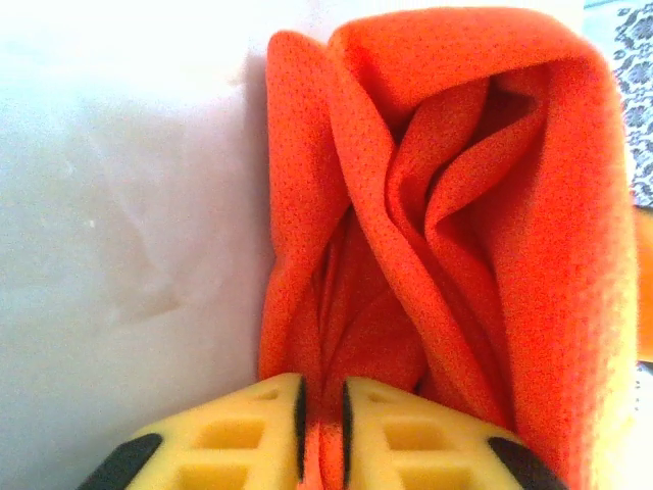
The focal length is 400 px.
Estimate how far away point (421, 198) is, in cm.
8.7
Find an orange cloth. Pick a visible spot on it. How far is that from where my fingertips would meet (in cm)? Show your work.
Where the fingertips would meet: pixel (323, 395), depth ≈ 9.4 cm
Orange cloth: pixel (454, 232), depth ≈ 8.5 cm
Forward = object depth - fingertip depth = 8.5 - 9.4 = -0.9 cm
Right of the fingertips ≈ 2.8 cm
Down from the fingertips ≈ -3.8 cm
Straight-line distance = √(forward² + right² + down²) = √((-0.9)² + 2.8² + (-3.8)²) = 4.8 cm
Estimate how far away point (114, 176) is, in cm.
6.6
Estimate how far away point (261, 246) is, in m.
0.09
